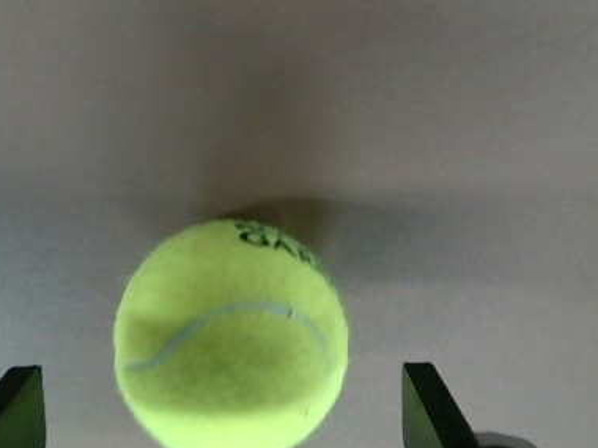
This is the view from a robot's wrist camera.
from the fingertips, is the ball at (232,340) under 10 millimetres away No
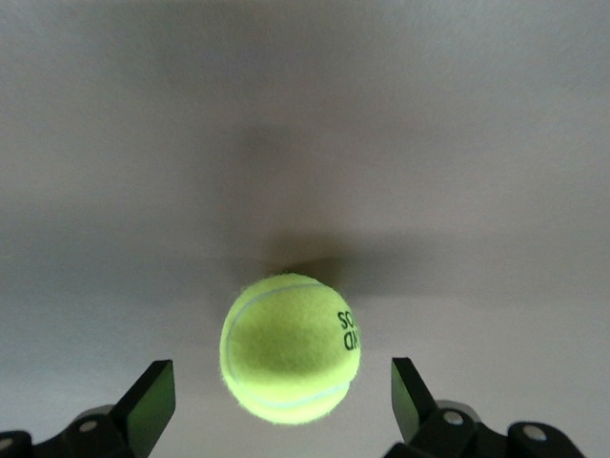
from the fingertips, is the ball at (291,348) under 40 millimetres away Yes
